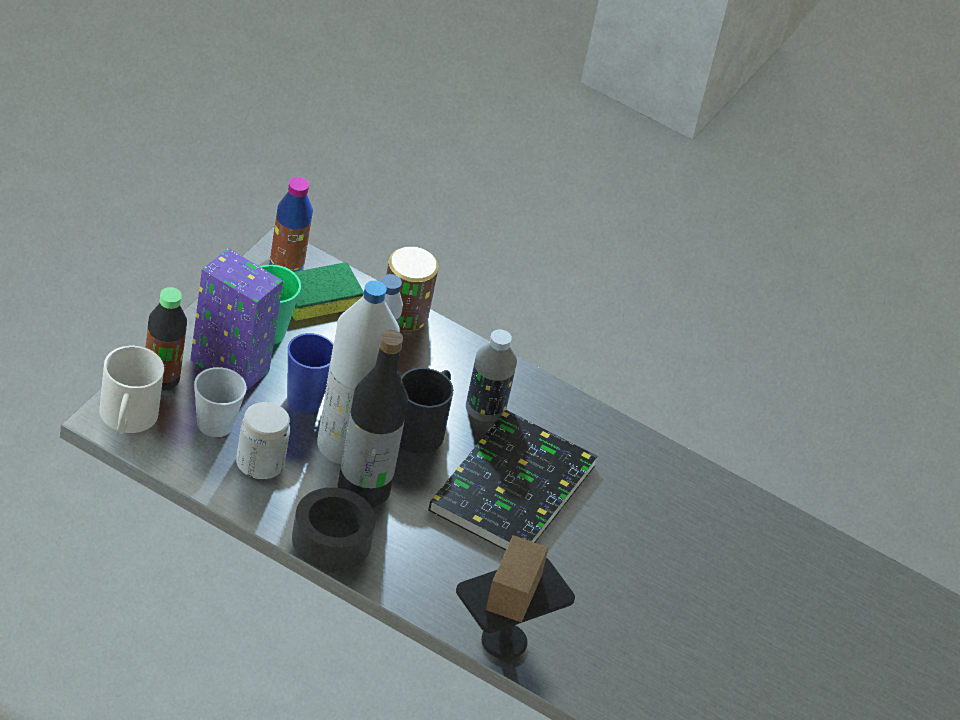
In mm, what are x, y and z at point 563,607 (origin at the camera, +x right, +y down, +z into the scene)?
(113, 334, 4571)

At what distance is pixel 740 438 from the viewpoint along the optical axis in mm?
6291

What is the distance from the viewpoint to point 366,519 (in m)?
4.701

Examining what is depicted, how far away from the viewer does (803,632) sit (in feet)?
15.552

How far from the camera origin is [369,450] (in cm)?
470.2

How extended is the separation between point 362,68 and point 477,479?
2.203 metres

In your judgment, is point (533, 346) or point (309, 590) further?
point (533, 346)

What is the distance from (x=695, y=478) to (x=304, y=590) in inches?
45.28

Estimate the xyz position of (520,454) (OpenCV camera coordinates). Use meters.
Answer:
(0.058, 0.136, 4.873)

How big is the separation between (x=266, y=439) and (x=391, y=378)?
0.218 m

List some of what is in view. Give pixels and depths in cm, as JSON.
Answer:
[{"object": "cup", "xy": [218, 400], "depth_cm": 485.6}, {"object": "mug", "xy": [426, 409], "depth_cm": 480.9}]

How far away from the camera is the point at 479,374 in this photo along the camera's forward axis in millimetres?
4883

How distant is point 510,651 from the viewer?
462.4 cm

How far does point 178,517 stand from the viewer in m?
5.941

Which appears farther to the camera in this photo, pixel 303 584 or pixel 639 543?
pixel 303 584

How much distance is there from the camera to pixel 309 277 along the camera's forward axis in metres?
5.051

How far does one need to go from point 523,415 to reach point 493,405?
6.5 cm

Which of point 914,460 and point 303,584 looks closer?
point 303,584
